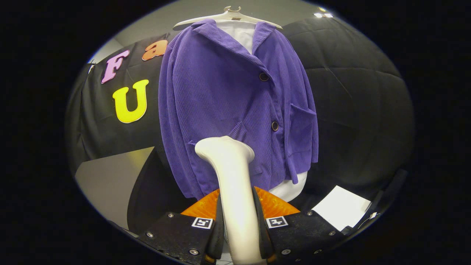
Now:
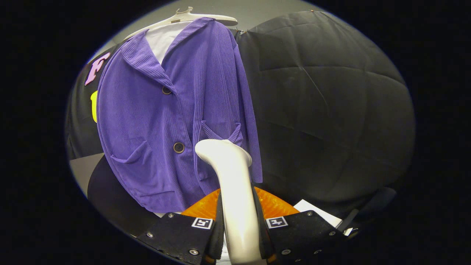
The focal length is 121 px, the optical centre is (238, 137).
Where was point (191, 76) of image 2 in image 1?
[278, 70]
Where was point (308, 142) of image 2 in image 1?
[339, 132]
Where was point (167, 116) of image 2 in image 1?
[268, 98]
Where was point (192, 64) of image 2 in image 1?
[276, 61]
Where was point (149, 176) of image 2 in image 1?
hidden
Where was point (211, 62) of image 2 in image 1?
[287, 61]
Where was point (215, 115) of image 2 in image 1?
[297, 102]
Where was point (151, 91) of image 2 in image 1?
[249, 75]
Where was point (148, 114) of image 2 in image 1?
[246, 95]
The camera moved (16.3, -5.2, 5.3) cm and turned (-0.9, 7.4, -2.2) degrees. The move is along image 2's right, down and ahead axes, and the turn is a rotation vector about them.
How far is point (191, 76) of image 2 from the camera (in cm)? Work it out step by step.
Match in image 1: (278, 70)
Lens distortion: too large to triangulate
Depth by eye: about 19.3 cm
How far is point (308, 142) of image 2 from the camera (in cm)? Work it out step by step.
Match in image 1: (339, 132)
Lens distortion: too large to triangulate
Depth by eye: about 52.1 cm
